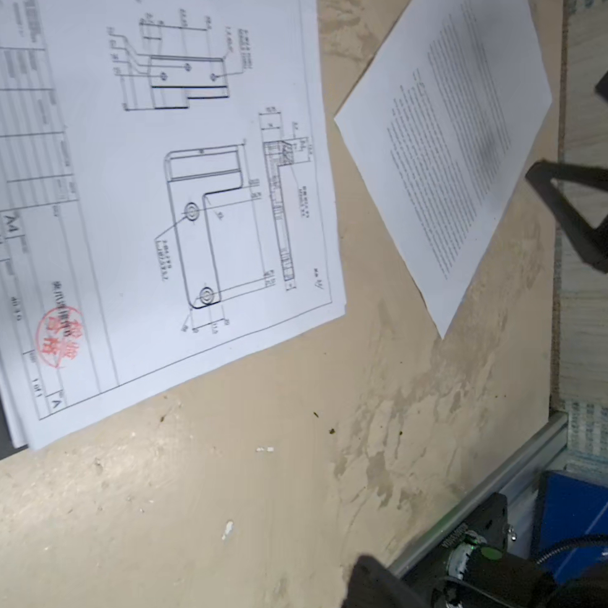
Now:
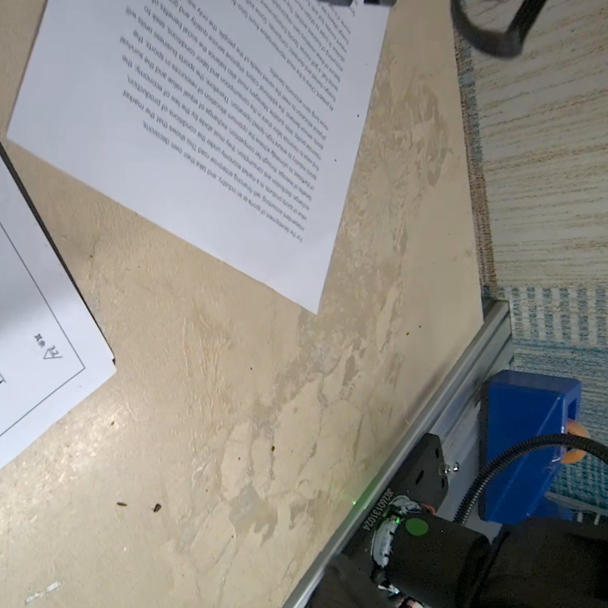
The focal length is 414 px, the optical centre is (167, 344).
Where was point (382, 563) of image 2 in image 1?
[456, 576]
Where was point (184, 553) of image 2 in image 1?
[337, 479]
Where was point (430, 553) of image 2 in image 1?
[503, 574]
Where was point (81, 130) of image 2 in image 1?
[358, 161]
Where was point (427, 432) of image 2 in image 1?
[496, 491]
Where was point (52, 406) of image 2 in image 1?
[306, 320]
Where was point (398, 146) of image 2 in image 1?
[511, 250]
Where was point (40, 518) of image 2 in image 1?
[279, 394]
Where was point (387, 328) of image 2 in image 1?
[483, 384]
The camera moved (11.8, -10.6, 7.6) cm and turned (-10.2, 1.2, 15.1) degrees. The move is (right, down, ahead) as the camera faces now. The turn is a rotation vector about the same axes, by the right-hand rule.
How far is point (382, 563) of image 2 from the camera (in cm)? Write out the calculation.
Match in image 1: (456, 576)
Lens distortion: small, but non-square pixels can throw off triangulation
Depth by eye ≈ 32.6 cm
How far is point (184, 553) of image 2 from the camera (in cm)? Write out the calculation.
Match in image 1: (337, 479)
Lens distortion: small, but non-square pixels can throw off triangulation
Depth by eye ≈ 23.0 cm
